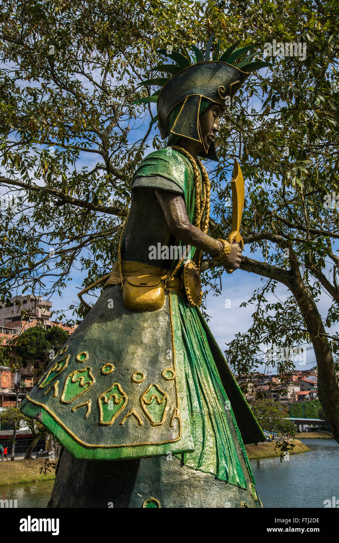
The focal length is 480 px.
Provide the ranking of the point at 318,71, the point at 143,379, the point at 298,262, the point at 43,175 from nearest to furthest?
1. the point at 143,379
2. the point at 318,71
3. the point at 43,175
4. the point at 298,262

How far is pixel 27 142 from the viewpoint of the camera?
6867mm

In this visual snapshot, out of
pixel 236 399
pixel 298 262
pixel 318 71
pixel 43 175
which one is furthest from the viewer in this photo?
pixel 298 262

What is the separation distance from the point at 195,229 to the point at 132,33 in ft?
20.9

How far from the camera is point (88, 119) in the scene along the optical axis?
767 centimetres

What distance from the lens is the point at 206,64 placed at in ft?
9.43

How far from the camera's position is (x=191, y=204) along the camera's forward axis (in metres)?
2.73

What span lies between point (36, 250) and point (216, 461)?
6.18 m

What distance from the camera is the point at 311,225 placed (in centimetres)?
812

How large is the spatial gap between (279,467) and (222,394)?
18.7m

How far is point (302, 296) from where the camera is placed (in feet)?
25.3

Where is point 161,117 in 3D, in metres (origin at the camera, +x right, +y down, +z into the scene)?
(-0.05, -1.00, 3.08)

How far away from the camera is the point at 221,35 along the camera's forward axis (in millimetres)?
6766

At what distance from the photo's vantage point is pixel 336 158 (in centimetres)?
612

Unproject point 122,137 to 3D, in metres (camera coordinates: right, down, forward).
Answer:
(-0.79, -2.28, 8.07)

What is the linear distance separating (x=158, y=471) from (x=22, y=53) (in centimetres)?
769

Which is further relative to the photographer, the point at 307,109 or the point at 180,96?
the point at 307,109

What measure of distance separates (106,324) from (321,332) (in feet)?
19.7

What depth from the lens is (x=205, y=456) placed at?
219cm

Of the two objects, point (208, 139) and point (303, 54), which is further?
point (303, 54)

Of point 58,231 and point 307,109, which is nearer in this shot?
point 307,109

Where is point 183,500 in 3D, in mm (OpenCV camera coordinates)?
(63, 995, 2062)
